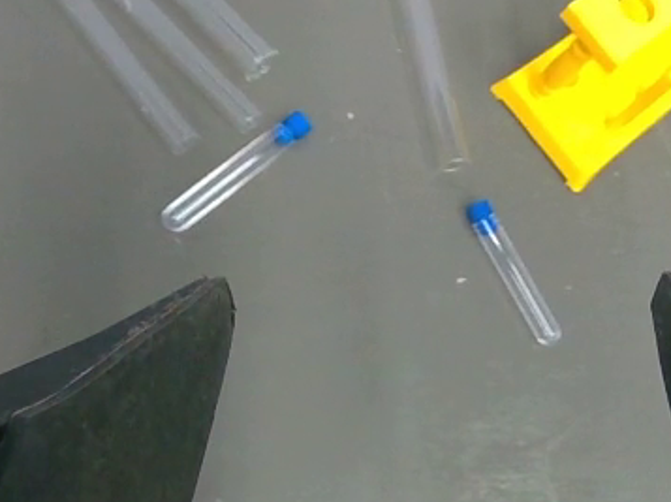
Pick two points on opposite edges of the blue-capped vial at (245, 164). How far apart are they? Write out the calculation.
Real span ~ 8.8 cm
Endpoints: (165, 226), (306, 117)
Apparent span = sqrt((306 - 165)**2 + (226 - 117)**2) = 178 px
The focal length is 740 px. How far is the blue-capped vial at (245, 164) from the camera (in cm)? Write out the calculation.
Depth = focal length * real span / apparent span = 740 * 8.8 / 178 = 36.6 cm
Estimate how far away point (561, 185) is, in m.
0.427
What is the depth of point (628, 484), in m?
0.385
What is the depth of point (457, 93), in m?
0.424
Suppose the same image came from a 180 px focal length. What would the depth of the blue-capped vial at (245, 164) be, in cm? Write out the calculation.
Depth = focal length * real span / apparent span = 180 * 8.8 / 178 = 8.9 cm
